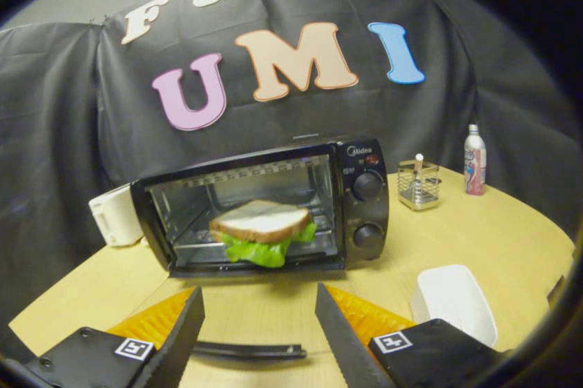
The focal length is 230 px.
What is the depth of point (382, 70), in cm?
54.9
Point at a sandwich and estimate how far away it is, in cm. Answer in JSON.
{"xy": [265, 225], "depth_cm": 26.9}
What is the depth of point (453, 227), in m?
0.32
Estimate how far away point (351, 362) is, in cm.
6.8
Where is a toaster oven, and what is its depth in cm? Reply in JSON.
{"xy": [201, 192], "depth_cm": 44.6}
